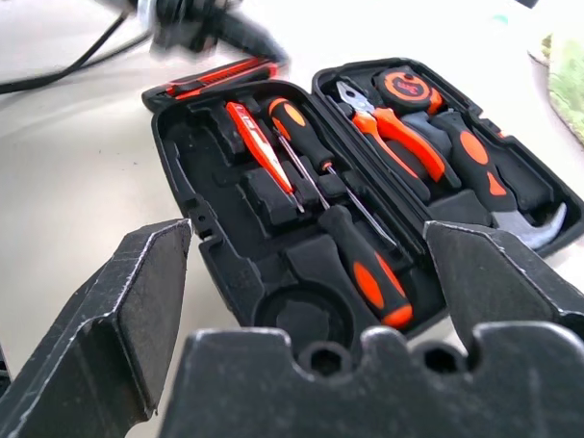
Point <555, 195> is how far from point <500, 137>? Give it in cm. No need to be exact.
6 cm

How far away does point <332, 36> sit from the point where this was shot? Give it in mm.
428 mm

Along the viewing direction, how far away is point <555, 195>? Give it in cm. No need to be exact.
28 cm

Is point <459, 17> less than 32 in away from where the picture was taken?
Yes

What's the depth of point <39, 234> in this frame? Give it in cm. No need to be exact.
24 cm

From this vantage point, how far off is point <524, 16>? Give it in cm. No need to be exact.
51 cm

